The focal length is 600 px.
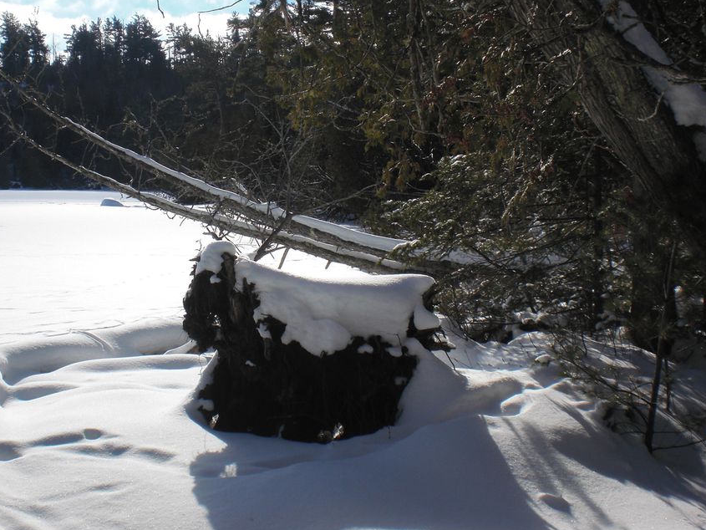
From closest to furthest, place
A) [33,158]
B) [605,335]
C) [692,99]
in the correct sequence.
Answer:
[692,99] < [605,335] < [33,158]

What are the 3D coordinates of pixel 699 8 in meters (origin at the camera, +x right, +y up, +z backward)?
(2.50, 1.85, -4.48)

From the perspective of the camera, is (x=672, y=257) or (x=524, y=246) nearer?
(x=672, y=257)

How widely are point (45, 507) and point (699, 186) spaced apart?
135 inches

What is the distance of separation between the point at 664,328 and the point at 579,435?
78 centimetres

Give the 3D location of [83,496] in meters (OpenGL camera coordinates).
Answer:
(-1.20, -1.03, -2.64)

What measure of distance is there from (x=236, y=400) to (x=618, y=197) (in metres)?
3.26

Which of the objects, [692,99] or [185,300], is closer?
[692,99]

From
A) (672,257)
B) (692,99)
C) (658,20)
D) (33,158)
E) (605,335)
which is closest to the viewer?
(692,99)

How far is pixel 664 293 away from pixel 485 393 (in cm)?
125

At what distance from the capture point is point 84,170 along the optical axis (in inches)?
243

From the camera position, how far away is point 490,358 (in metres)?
5.52

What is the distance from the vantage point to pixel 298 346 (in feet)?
12.1

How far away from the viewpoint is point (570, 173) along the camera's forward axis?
539 cm

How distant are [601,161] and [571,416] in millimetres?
2569

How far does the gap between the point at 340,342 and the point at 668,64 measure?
2245 mm

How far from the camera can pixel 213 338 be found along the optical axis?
3.87 m

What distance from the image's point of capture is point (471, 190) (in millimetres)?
5784

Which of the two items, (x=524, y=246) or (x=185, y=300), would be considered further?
(x=524, y=246)

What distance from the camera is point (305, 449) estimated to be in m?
3.39

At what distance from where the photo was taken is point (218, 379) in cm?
386

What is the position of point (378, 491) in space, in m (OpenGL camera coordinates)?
(0.12, -1.08, -2.88)

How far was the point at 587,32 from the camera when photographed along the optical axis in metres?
3.06
